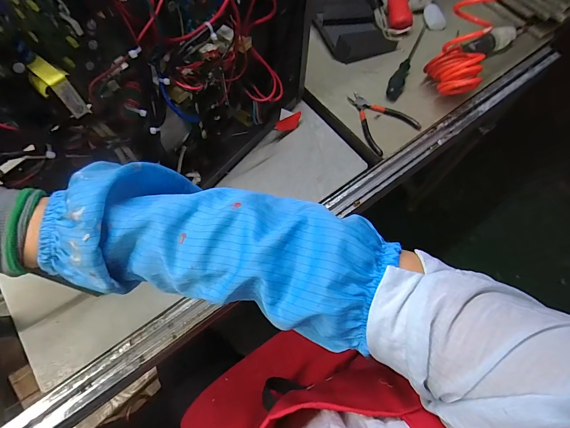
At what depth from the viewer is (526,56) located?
2.591 feet

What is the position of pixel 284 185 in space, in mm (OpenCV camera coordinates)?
(-1, -52, 570)

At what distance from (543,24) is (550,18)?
0.017 m

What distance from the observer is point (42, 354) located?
433 mm

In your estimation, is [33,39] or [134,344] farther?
[134,344]

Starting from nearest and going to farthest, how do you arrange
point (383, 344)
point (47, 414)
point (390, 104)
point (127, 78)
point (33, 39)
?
point (383, 344)
point (33, 39)
point (127, 78)
point (47, 414)
point (390, 104)

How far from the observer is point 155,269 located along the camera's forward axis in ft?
0.757

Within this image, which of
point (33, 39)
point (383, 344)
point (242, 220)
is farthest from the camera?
point (33, 39)

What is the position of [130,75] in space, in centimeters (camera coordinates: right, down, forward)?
(-18.5, -16.6, 37.4)

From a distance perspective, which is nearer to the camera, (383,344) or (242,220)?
(383,344)

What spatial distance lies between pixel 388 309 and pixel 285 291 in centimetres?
6.7

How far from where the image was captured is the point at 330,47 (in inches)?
27.42

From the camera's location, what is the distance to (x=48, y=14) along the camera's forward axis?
288 millimetres

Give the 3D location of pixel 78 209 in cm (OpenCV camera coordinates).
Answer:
(-13.7, -0.3, 20.7)

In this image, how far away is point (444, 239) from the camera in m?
1.648

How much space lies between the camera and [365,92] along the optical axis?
0.659 meters

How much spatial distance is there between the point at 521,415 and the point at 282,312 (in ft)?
0.431

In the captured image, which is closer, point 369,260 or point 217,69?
point 369,260

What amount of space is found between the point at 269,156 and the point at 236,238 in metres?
0.391

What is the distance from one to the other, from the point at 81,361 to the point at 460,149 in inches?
54.06

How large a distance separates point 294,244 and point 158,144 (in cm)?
36.6

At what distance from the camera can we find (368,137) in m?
0.611

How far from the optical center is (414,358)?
182 millimetres
